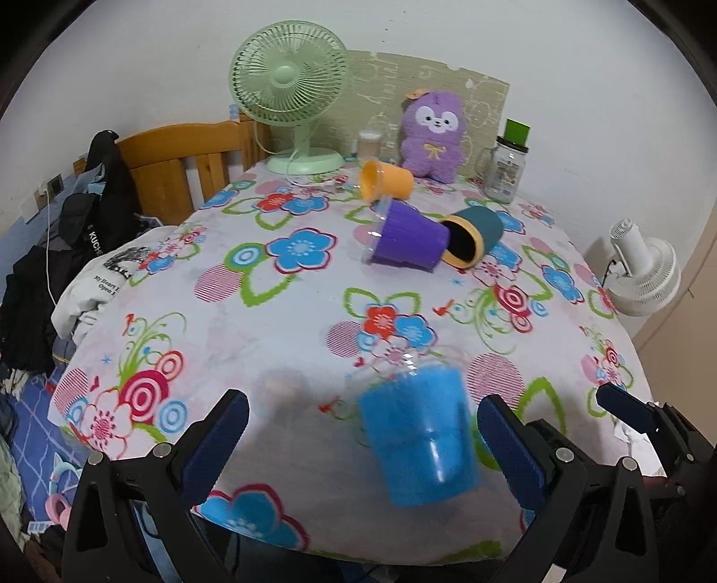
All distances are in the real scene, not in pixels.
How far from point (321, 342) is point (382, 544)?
164mm

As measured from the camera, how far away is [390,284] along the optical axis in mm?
285

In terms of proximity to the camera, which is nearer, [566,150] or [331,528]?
[331,528]

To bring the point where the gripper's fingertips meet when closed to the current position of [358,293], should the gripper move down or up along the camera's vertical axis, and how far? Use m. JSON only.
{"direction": "up", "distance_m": 0.054}

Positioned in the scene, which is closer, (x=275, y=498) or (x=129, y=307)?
(x=275, y=498)

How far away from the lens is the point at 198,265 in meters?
0.286

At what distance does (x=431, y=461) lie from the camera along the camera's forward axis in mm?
120

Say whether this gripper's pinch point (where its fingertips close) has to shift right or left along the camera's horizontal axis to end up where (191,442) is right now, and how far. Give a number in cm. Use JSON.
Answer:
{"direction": "left", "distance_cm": 5.4}

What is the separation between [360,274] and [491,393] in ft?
0.580

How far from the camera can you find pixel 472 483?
0.118 meters

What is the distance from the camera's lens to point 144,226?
71.0 cm

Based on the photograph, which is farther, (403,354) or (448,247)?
(448,247)

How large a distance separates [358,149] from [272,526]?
2.238ft

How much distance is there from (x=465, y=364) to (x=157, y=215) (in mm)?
1036

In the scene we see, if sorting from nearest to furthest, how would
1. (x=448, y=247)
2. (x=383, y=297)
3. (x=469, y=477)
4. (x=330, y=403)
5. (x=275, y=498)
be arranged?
(x=469, y=477) → (x=275, y=498) → (x=330, y=403) → (x=383, y=297) → (x=448, y=247)

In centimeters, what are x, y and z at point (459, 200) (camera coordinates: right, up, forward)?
(18.9, 21.5, 47.3)

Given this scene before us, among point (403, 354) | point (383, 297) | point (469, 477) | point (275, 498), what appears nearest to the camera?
point (469, 477)

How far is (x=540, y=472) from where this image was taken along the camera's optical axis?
58 mm

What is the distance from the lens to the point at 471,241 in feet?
1.108

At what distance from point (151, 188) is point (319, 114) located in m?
0.679

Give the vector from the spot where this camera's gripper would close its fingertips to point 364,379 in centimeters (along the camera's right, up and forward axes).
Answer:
(0.3, -1.6, 7.8)

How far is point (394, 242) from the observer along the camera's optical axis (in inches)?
10.58

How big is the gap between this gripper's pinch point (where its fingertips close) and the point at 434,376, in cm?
3.9

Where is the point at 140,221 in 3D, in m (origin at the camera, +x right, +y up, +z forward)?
(-0.783, 0.324, 0.707)

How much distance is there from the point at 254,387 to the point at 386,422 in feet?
0.364

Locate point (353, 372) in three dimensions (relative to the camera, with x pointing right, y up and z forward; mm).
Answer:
(-6, -47, 212)

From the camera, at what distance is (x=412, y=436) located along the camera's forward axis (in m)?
0.126
